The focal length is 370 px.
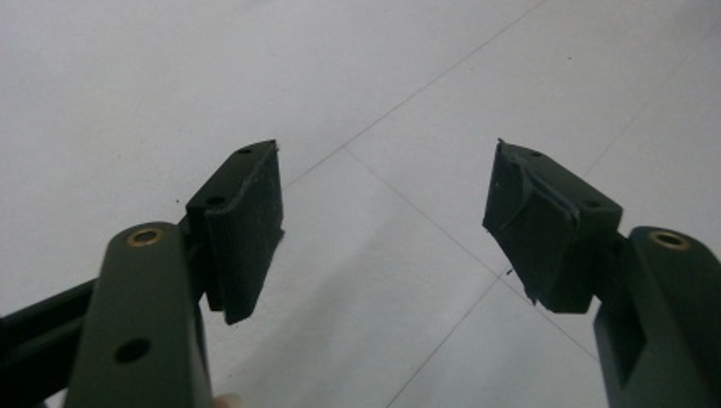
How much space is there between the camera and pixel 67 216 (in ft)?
0.51

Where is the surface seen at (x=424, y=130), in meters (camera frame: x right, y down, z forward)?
(0.033, -0.037, 0.184)

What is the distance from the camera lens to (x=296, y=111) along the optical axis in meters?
0.19

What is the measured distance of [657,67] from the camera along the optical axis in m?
0.21

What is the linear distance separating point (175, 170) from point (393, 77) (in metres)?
0.12

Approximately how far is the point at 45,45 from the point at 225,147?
0.14m

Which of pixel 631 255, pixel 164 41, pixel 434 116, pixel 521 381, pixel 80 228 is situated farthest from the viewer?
pixel 164 41

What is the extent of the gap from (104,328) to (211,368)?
0.290 ft

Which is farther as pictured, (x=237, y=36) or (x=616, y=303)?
(x=237, y=36)

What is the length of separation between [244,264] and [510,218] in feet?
0.21

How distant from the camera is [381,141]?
17.9 cm

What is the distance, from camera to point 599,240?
7.1 cm

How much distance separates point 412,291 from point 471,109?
0.343 feet

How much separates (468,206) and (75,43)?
0.785 ft

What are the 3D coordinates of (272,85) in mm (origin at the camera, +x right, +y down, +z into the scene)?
(-47, -64, 202)

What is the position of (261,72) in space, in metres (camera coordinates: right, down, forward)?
(-0.055, -0.074, 0.208)

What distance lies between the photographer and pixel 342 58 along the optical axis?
0.21 metres

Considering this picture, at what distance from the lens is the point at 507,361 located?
12.9cm

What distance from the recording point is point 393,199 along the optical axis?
16.2 centimetres

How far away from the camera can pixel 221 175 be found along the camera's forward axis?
0.08m

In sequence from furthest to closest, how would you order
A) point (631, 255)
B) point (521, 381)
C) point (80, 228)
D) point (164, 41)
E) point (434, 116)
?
point (164, 41) → point (434, 116) → point (80, 228) → point (521, 381) → point (631, 255)

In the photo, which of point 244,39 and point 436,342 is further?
point 244,39

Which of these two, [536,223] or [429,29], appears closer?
[536,223]
